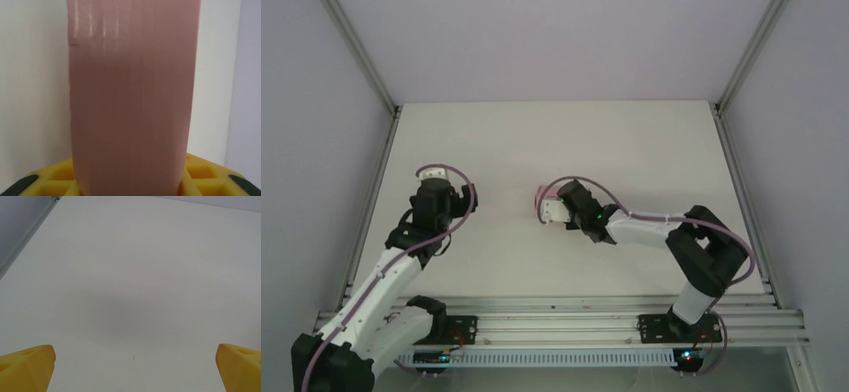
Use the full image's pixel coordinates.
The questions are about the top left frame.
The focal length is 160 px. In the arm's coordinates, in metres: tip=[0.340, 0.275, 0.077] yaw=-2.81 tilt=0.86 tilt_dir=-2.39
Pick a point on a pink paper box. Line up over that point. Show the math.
Pink paper box: pixel (130, 94)
Going straight down, the gripper lands at: (83, 134)
Error right in the picture ≈ -0.026 m, after correcting for the viewing angle (in raw pixels, the point is right of the landing spot)
Error up in the picture ≈ 0.042 m
Picture right, in the arm's axes = (cos(yaw), sin(yaw)) = (cos(-2.81), sin(-2.81)) = (-0.946, -0.326)
Picture up, in the arm's axes = (-sin(yaw), cos(yaw)) = (0.326, -0.946)
Move = error right × picture right + error up × picture up = -0.026 × (-0.946, -0.326) + 0.042 × (0.326, -0.946) = (0.038, -0.031) m
Goal = tip + move = (0.340, 0.275) + (0.038, -0.031) = (0.378, 0.244) m
Length of the move = √(0.038² + (-0.031)²) = 0.049 m
Already lined up (within 0.02 m)? 0.049 ≥ 0.02, so no
